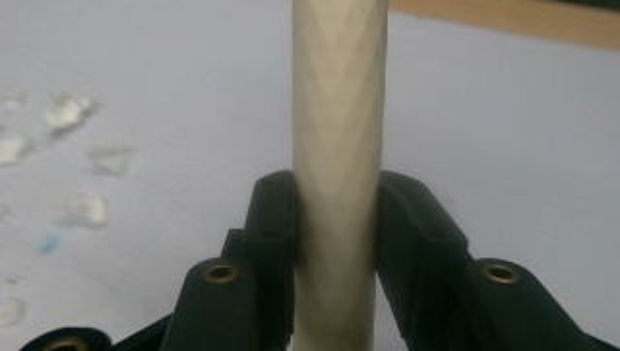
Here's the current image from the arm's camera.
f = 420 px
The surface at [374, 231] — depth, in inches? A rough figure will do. 4 in.
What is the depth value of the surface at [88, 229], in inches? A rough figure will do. 8 in.
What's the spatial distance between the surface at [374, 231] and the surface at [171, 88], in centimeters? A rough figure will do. 22 cm.
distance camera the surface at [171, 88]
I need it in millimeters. 282 mm.
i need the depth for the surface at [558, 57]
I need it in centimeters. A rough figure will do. 30 cm.
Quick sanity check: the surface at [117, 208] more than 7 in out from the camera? Yes.
